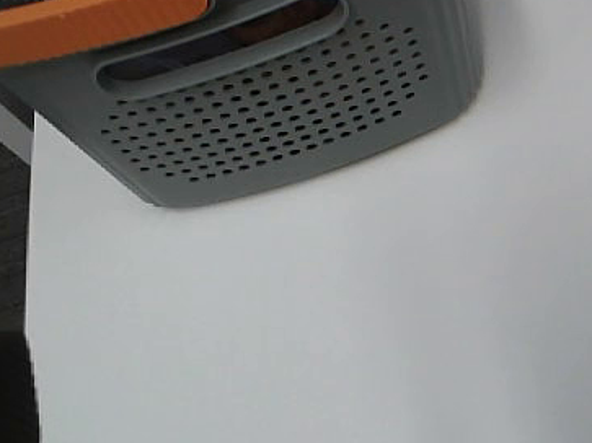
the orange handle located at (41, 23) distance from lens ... 13.1 inches.
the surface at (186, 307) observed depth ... 18.7 inches.
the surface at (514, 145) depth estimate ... 17.7 inches.
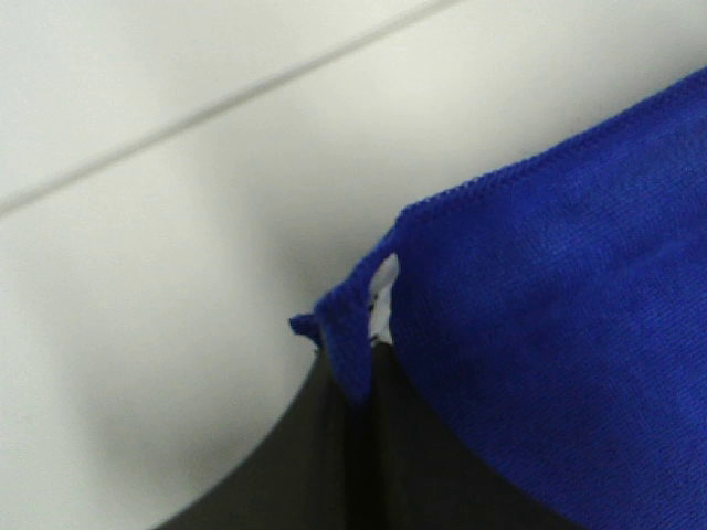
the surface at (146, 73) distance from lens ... 7.4 inches.
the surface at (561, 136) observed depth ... 7.5 inches.
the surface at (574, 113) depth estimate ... 7.6 inches.
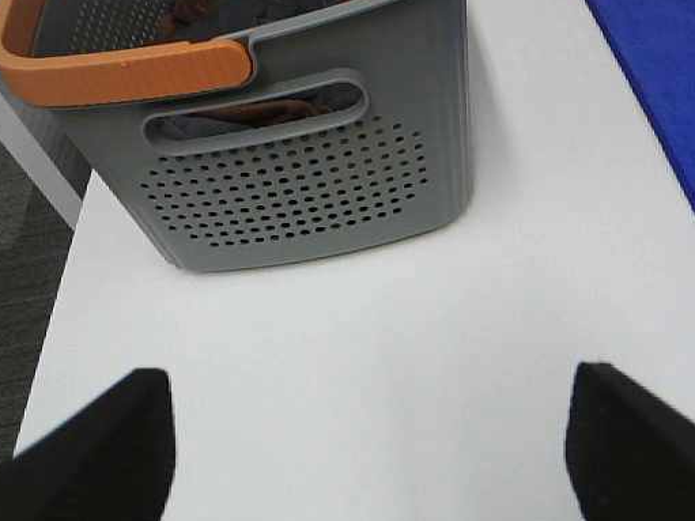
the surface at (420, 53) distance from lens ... 13.4 inches.
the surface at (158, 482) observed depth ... 4.5 inches.
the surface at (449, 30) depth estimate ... 13.4 inches.
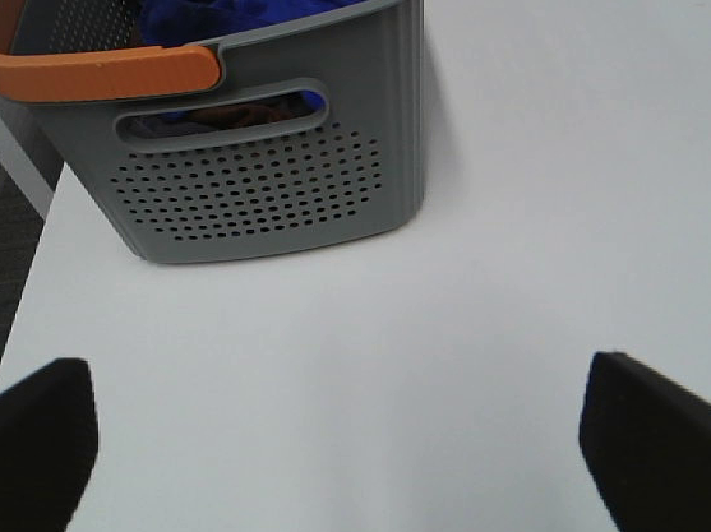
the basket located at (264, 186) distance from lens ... 15.9 inches.
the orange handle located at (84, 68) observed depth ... 12.2 inches.
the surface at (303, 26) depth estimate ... 12.0 inches.
